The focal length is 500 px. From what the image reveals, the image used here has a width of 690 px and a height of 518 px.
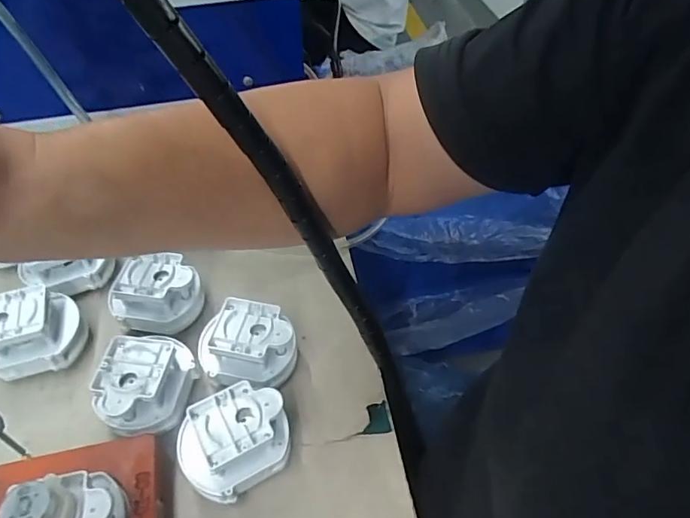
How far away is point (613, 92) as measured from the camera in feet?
0.685

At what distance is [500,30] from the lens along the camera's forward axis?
0.257m

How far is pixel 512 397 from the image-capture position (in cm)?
26.3

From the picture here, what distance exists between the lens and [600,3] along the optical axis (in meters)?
0.215

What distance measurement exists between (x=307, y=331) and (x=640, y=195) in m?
0.266

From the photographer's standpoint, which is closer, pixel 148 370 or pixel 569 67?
pixel 569 67

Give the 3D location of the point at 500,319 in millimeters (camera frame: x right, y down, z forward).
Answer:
(314, 122, 1005)

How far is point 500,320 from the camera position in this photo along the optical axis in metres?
1.006

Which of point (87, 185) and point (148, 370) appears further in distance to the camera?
point (148, 370)

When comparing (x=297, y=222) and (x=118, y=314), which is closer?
(x=297, y=222)

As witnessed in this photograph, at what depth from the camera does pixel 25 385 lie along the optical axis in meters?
0.367

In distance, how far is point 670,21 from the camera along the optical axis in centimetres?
19.2

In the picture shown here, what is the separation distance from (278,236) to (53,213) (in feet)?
0.413

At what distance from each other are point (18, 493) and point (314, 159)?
0.741 ft

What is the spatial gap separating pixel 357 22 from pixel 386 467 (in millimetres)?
925

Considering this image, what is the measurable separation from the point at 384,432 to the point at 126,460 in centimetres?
17.0

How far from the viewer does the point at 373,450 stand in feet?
1.126

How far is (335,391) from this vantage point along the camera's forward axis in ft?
1.217

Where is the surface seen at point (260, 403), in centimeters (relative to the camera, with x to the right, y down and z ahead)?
(-5.4, 9.3, 31.7)

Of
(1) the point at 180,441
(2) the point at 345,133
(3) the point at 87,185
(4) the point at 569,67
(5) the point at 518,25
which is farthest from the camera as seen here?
(1) the point at 180,441

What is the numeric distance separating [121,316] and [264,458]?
0.160 m

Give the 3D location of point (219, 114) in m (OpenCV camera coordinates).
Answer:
(-0.053, -0.061, 0.207)

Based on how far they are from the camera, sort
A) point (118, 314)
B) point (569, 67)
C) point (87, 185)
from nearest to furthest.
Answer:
1. point (87, 185)
2. point (569, 67)
3. point (118, 314)
